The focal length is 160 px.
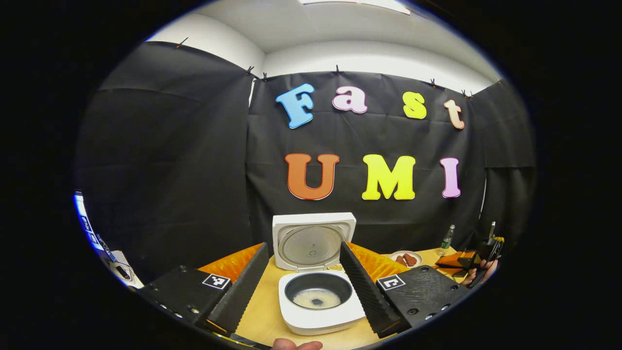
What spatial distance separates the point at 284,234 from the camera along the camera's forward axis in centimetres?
36.9

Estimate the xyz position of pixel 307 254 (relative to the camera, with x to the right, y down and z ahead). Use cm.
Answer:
(-0.9, 27.4, 42.4)

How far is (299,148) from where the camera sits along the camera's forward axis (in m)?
0.91

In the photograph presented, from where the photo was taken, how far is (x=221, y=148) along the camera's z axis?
2.373 feet

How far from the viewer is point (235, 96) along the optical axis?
0.75 metres

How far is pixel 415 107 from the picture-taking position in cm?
74.3

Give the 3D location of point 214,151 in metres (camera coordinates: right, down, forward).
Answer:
(-0.492, -0.145, 0.681)

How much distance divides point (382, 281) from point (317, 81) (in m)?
1.13

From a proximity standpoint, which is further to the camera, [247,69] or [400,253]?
[247,69]

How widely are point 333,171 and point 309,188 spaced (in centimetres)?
17.8

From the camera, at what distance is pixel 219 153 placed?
0.71m

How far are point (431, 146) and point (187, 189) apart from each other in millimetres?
1350

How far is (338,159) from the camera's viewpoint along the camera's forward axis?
2.889 feet

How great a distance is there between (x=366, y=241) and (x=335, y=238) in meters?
0.54

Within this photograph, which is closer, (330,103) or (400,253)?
(400,253)

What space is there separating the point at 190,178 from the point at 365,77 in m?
1.24

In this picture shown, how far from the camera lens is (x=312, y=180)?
0.90 m

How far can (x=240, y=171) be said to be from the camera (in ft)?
2.81

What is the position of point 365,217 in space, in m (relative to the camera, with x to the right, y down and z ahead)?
(0.325, 0.268, 0.841)

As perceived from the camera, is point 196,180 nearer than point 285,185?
Yes

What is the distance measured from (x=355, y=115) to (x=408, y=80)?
57.2cm
